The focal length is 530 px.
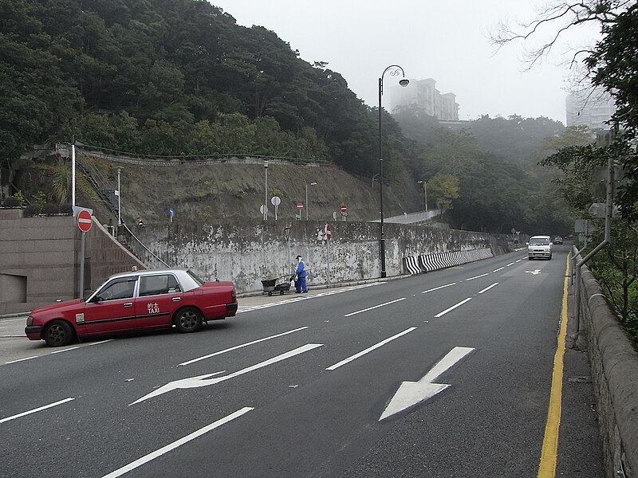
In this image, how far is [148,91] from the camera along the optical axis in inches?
2506

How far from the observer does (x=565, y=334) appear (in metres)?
11.0

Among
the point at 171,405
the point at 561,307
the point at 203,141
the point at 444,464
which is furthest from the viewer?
the point at 203,141

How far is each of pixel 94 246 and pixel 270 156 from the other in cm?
4962

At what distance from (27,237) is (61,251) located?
151 centimetres

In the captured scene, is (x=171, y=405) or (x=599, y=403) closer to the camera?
(x=599, y=403)

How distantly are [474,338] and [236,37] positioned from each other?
251 ft

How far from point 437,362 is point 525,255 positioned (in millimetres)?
52131

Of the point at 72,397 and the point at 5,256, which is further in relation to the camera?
the point at 5,256

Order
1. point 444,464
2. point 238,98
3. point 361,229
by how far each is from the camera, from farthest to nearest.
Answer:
point 238,98
point 361,229
point 444,464

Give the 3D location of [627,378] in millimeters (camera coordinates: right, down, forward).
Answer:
(2319, 1047, 3971)

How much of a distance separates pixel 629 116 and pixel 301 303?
14064 mm

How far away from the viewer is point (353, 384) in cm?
730

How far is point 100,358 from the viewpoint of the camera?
1002 centimetres

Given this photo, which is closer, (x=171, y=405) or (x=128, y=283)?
(x=171, y=405)

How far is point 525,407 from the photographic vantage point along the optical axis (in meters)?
6.21

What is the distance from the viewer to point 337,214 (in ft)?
236

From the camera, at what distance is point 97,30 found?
63500 mm

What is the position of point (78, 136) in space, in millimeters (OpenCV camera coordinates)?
(-24077, -10262, 52844)

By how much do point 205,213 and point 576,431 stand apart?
2139 inches

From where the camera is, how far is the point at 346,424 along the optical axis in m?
5.70

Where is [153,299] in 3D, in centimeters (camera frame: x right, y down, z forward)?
(-387, 143, 1234)

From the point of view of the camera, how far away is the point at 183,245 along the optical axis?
2289 centimetres
